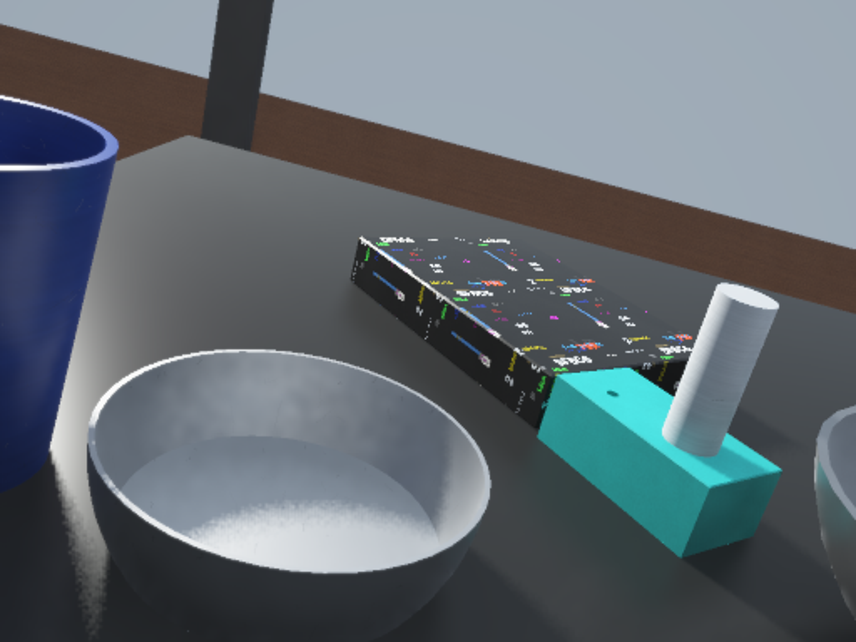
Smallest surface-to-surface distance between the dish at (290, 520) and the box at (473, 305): 3.0 inches
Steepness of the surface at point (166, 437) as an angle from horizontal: 68 deg
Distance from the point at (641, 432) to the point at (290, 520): 5.0 inches
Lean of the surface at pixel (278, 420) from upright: 21 deg
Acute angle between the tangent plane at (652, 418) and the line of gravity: 90 deg
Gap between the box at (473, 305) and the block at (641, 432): 0.2 inches
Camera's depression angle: 22 deg
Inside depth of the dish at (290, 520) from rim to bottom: 1.1 inches
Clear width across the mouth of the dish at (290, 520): 4.2 inches
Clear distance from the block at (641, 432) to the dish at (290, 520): 2.7 inches
